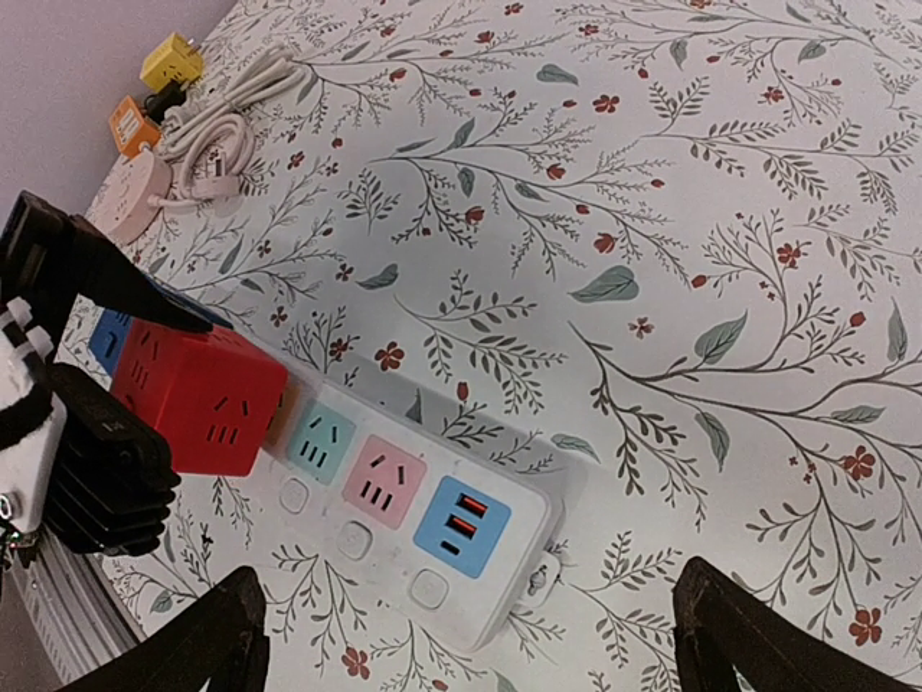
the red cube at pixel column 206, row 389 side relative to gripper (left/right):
left
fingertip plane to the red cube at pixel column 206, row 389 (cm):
9.5
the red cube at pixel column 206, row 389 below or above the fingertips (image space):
above
